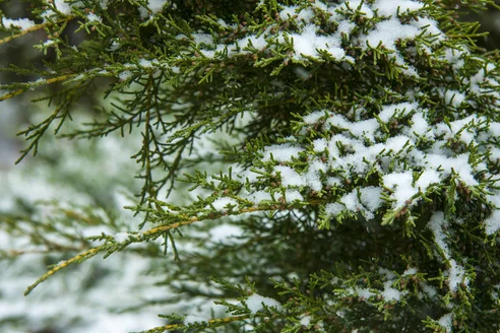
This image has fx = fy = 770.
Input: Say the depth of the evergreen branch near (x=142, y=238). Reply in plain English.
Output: It's about 56.5 centimetres away.
